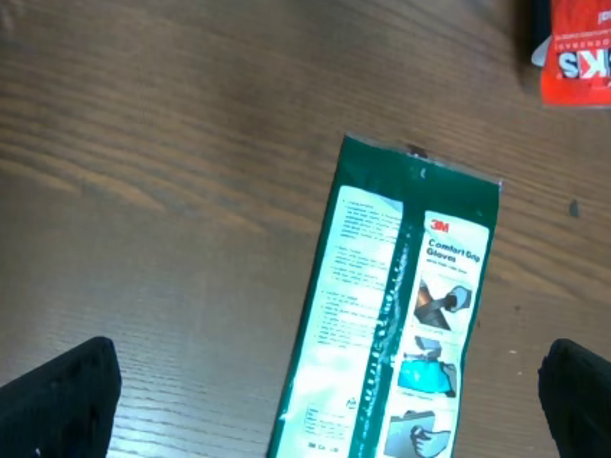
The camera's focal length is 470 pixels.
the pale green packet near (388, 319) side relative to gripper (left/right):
Right
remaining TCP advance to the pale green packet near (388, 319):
20.6 cm
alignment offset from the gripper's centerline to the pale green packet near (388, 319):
4.7 cm right, 16.3 cm down
